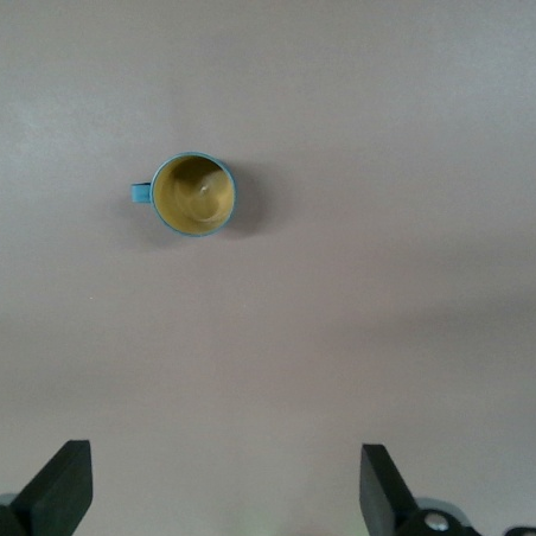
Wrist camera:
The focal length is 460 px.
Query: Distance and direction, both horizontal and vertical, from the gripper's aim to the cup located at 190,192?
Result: Translate 0.067 m left and 0.125 m up.
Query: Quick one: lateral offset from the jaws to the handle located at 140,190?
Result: My estimate is 0.106 m left.
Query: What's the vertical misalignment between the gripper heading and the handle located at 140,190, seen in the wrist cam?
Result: Approximately 0.121 m up.
